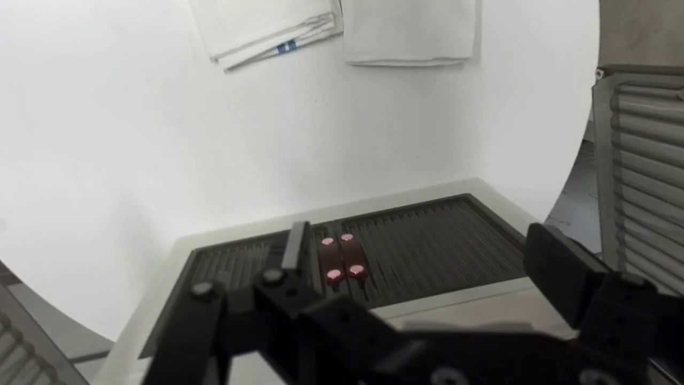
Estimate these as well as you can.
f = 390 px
what is the distance from camera to pixel [113, 299] minus the distance to the bottom doors at [342, 258]
Round it.
16 cm

what is the distance from camera to pixel [425, 171] minus the distance to pixel [236, 272]
Round it.
11 cm

How far does the bottom doors at [342, 258] sit from pixel [124, 233]? Round it.
34 cm

How far away does pixel [236, 230] sit from the point where this was shot? Round it.
56 cm

Please compute the straight-line distance between pixel [321, 64] and pixel [425, 171]. Round it.
21 cm

Find the distance between pixel [321, 64] and the camera. Round it.
51 cm

Please estimate how far pixel [113, 299] lies from pixel [236, 230]. Round it.
23 cm

